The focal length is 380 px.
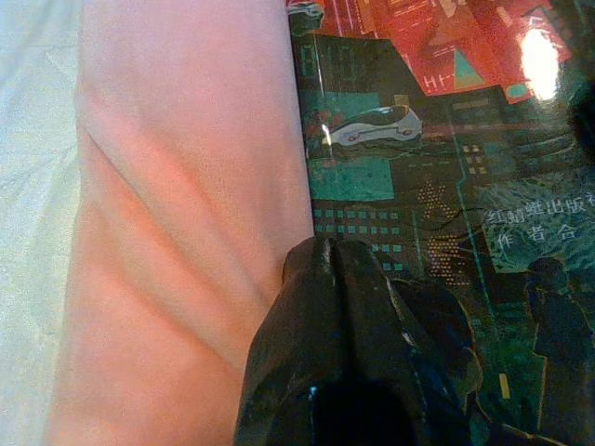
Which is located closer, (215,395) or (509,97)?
(215,395)

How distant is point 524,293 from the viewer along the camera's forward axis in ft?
0.312

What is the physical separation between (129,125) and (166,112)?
1.1cm

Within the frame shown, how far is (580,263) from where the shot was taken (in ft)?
0.310

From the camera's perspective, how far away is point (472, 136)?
113 mm

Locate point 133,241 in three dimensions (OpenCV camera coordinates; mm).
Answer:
(-42, 4, 94)

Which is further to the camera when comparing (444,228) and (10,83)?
(10,83)

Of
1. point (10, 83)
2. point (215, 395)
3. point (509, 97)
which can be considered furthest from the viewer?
point (10, 83)

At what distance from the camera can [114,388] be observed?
0.083 meters

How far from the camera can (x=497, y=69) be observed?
0.116 metres

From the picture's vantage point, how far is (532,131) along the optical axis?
0.110 meters

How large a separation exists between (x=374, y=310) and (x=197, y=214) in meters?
0.051

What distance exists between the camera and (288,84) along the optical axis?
0.118 meters

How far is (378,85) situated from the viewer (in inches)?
4.75

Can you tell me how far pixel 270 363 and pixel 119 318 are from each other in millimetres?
46

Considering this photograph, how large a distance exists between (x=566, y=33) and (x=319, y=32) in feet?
0.255

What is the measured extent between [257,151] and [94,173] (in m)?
0.046

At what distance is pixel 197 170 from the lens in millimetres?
98

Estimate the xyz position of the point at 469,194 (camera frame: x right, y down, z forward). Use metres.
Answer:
(0.048, -0.009, 0.106)

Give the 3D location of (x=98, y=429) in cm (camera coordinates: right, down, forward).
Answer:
(-4.3, 4.4, 8.1)

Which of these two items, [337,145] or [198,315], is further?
[337,145]

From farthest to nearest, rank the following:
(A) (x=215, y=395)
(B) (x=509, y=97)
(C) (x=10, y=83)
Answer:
(C) (x=10, y=83), (B) (x=509, y=97), (A) (x=215, y=395)
